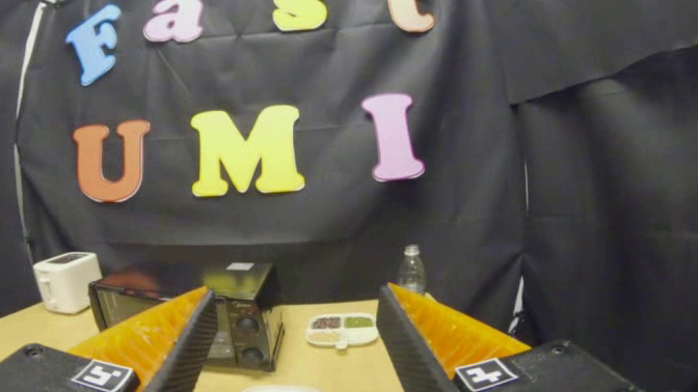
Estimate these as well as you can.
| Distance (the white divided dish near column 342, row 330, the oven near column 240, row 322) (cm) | 27.5 |
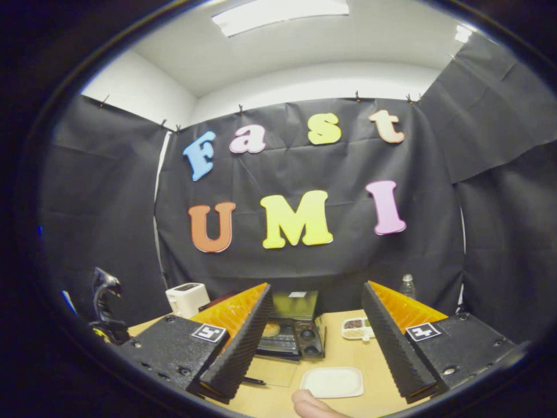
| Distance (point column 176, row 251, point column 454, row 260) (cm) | 163.7 |
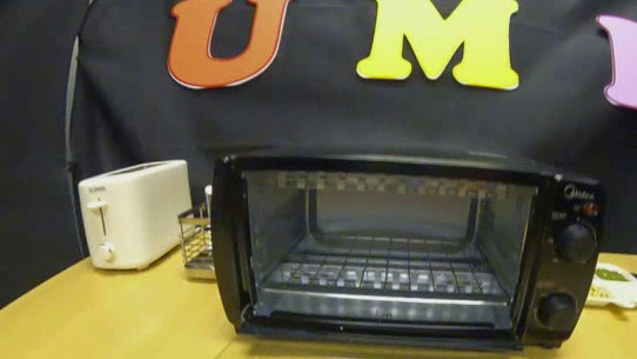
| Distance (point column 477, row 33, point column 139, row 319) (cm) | 78.5 |
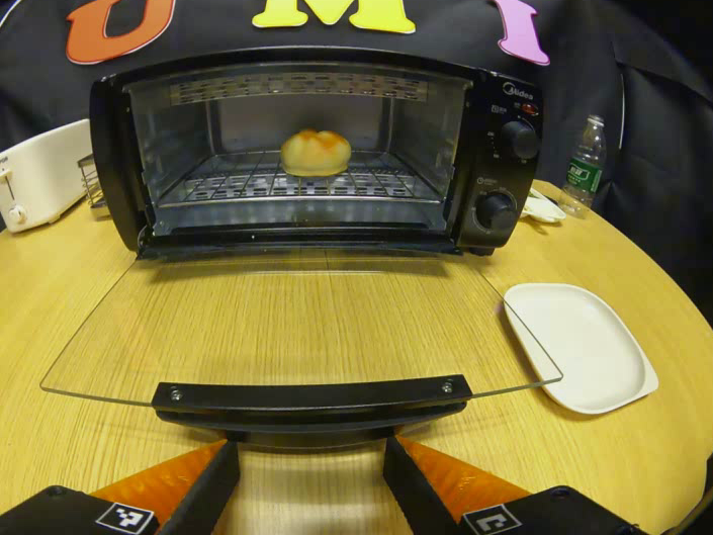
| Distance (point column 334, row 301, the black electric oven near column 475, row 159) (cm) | 15.1 |
